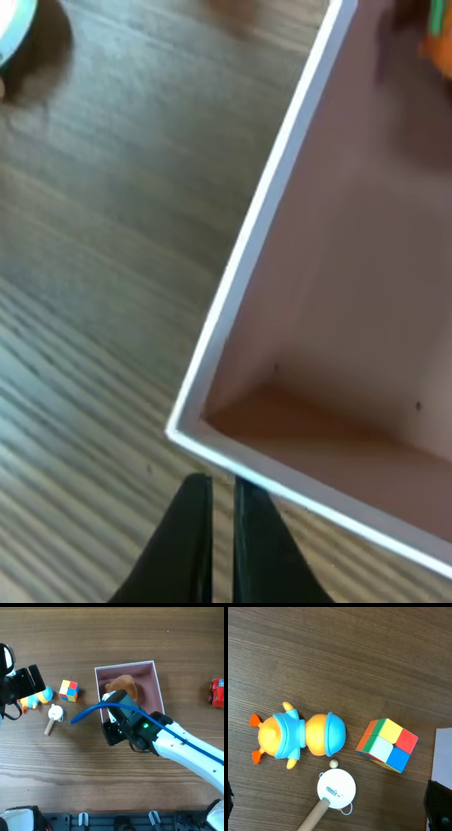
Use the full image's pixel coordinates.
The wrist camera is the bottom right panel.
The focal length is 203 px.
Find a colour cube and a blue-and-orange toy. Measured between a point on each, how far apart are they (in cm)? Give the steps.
Colour cube: pixel (386, 745), depth ~ 24.2 cm
Blue-and-orange toy: pixel (297, 734), depth ~ 23.5 cm
Gap across the image ~ 10.6 cm
Depth gap = 24.2 - 23.5 = 0.7 cm
Total distance = sqrt(gap across the image**2 + depth gap**2) = sqrt(10.6**2 + 0.7**2) = 10.6 cm
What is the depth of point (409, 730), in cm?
30.6
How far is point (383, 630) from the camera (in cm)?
31.1
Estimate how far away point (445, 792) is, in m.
0.080
